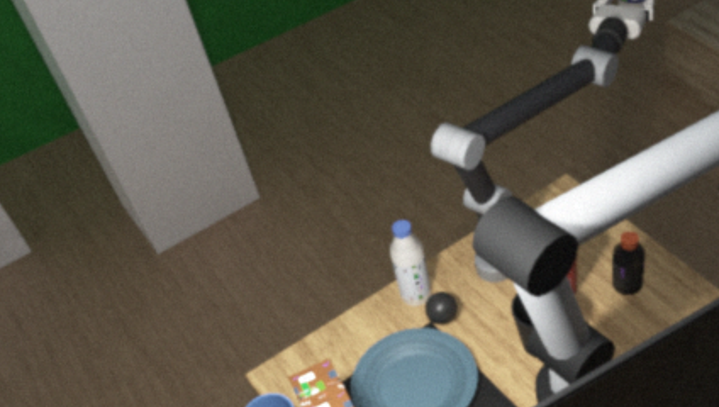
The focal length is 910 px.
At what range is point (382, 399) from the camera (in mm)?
1463

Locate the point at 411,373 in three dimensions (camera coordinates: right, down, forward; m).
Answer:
(0.086, 0.281, 1.487)

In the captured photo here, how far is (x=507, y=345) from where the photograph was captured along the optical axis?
1.495 m

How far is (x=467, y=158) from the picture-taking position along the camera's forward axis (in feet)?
4.371

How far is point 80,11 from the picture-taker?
2475 millimetres

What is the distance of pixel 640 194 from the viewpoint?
3.696 ft

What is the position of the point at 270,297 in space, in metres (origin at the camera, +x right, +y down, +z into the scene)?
(-0.268, 0.290, 2.818)

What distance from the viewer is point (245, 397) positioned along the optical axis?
257.1 cm

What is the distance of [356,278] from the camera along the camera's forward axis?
2.805m

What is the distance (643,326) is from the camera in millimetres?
1468

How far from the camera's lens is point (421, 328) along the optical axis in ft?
5.017
